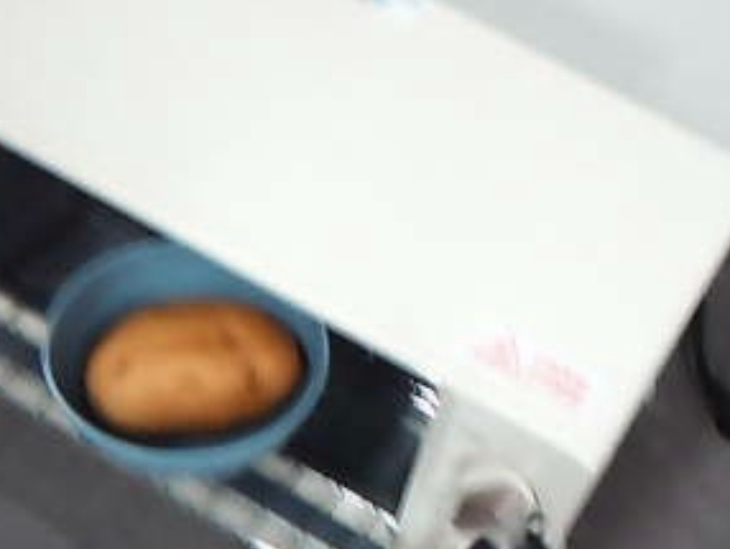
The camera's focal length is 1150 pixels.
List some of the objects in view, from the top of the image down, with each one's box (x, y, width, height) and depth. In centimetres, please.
- blue bowl: [43, 240, 286, 238]; 51.7 cm
- brown bread roll: [84, 301, 220, 136]; 50.3 cm

